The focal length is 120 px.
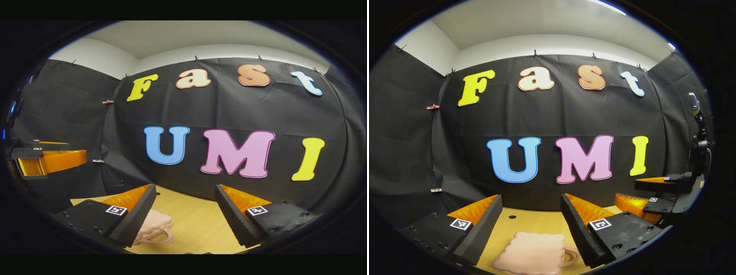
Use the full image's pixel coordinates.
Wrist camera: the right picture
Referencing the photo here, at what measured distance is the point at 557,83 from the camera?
0.745 meters

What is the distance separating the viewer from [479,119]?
71.7 cm

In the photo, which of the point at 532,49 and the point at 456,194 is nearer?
the point at 456,194

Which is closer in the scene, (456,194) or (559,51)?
(456,194)

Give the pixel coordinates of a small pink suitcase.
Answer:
(532,254)

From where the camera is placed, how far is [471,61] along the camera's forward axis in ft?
2.701

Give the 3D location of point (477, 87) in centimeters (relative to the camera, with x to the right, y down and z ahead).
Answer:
(-54.1, -43.0, 72.5)

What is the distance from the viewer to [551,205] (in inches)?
29.38

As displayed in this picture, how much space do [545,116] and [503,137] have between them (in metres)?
0.292

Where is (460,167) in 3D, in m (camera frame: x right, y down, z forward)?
(-0.664, 0.251, 0.701)

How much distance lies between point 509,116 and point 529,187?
52.1 centimetres

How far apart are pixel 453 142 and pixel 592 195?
107.4 centimetres

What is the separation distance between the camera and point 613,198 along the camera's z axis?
70.3cm

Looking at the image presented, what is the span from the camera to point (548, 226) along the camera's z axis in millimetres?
591

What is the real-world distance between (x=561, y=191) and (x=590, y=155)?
12.12 inches

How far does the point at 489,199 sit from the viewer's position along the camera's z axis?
113 millimetres

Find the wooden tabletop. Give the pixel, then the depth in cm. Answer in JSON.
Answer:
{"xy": [520, 223], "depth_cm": 60.8}

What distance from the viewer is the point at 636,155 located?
26.86 inches
